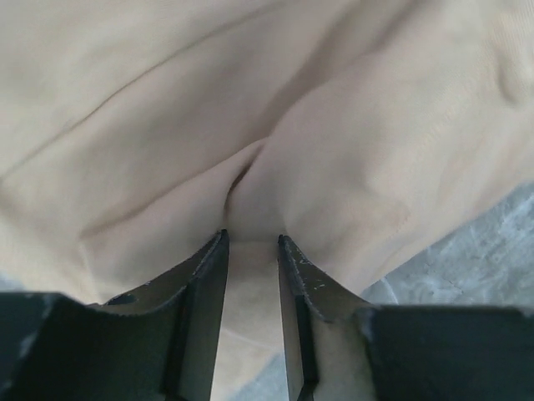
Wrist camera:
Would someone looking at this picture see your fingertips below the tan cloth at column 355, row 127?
Yes.
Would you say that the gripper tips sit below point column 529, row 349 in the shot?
No.
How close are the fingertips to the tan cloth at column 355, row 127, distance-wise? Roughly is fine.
About 3 inches.
